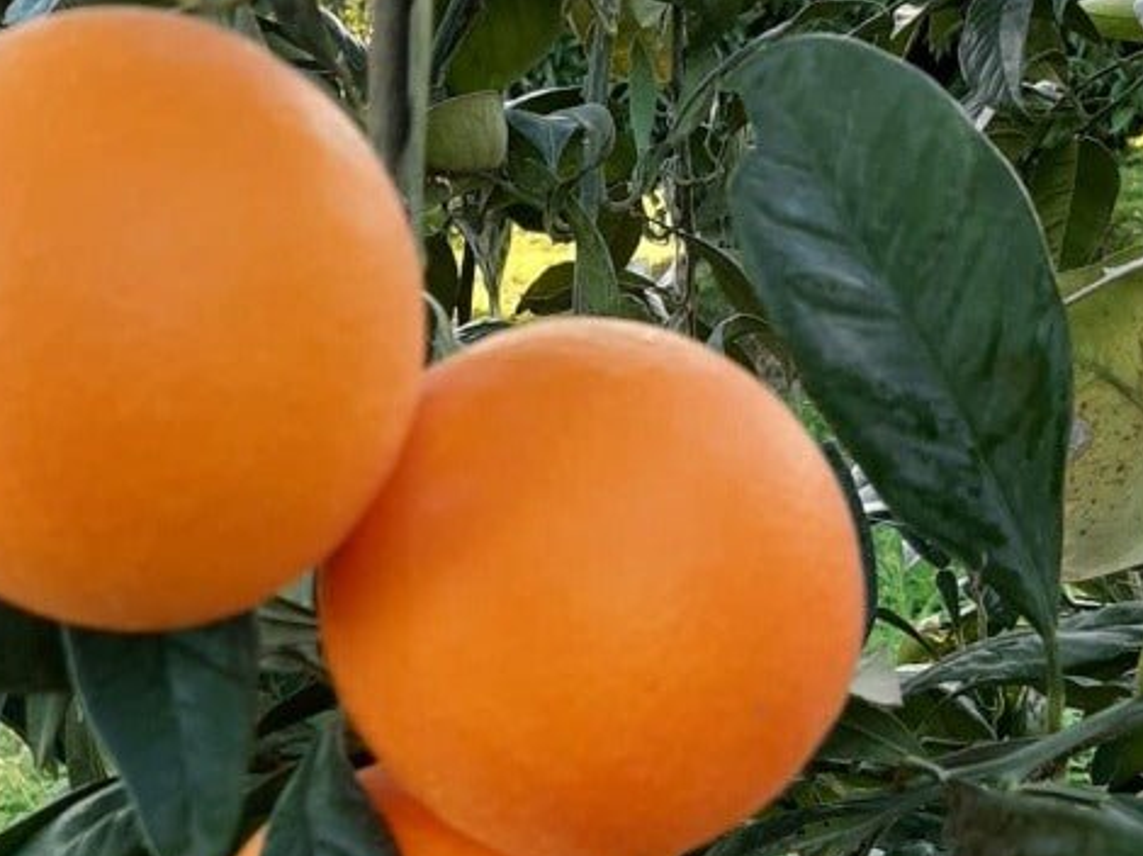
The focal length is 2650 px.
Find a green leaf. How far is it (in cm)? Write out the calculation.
Position in the image: (913, 300)
Edge pixels: (801, 42), (1049, 631)
Apparent size = sqrt((1049 - 801)^2 + (631 - 42)^2) = 639 px
Actual size: about 10.8 cm
Distance = focal length * actual size / apparent size = 2650 * 10.8 / 639 = 44.8 cm
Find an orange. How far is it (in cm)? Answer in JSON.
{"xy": [122, 319], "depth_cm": 30.6}
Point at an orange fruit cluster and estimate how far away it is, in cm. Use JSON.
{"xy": [448, 524], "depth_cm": 33.9}
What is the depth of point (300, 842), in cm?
36.4
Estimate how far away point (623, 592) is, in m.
0.336
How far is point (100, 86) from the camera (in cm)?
31.6
